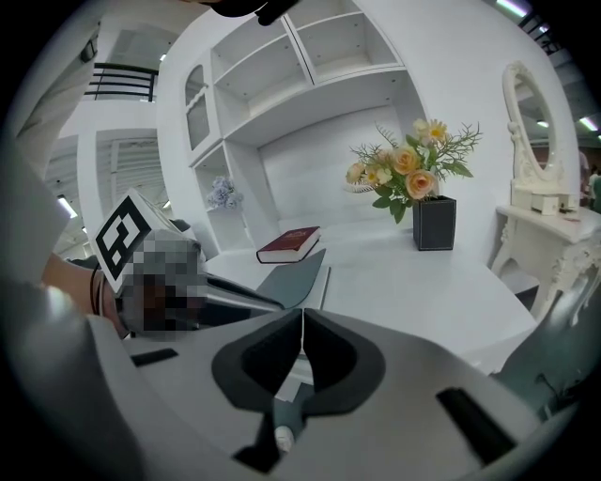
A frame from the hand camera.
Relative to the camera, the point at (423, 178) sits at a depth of 5.8 inches.
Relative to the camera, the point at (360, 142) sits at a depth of 20.7 inches.
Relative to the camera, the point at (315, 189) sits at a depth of 26.6 inches.
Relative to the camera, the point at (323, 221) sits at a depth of 28.1 inches.
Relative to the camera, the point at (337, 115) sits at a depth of 19.7 inches.
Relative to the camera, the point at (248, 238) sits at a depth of 35.4 inches.
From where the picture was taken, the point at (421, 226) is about 10.6 inches away.
